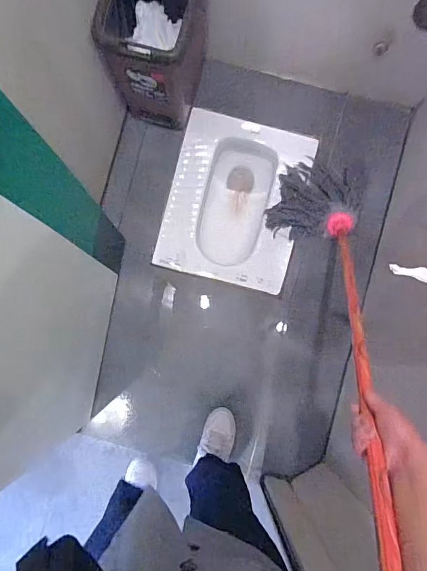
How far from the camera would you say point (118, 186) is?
117.6cm

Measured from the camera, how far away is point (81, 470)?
1.232 metres

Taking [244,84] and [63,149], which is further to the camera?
[244,84]

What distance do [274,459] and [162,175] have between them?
0.922 meters

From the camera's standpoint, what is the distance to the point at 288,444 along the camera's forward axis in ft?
3.711

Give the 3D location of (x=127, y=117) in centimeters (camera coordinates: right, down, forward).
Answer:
(-25.9, -49.9, 117.0)

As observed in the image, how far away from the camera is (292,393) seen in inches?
46.13

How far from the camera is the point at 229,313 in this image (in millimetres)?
1204

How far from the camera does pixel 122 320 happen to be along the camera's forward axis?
1.179 m

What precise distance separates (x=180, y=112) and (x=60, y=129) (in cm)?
39.5

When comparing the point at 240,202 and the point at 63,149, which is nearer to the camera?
the point at 63,149

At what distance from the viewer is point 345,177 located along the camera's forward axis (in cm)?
116.8

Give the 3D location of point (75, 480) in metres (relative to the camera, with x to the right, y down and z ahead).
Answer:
(-0.460, 0.647, 1.233)

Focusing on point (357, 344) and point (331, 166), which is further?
point (331, 166)

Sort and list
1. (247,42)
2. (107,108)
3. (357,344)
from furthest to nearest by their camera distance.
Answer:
1. (247,42)
2. (107,108)
3. (357,344)

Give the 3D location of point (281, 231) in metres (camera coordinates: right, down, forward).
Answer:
(0.205, -0.162, 1.192)

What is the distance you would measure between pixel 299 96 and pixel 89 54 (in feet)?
2.027

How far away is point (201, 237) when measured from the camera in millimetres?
1234

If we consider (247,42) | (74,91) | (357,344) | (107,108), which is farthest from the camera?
(247,42)

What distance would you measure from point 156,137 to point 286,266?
560 millimetres

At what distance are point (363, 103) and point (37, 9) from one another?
0.864m

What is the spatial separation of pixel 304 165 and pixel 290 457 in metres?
0.874

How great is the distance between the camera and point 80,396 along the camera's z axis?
1.002 metres
